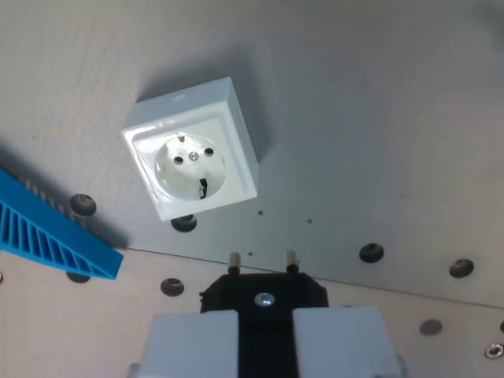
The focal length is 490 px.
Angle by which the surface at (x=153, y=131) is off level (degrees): 22 deg
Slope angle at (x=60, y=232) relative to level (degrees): 89 deg
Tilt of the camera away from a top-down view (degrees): 28 deg
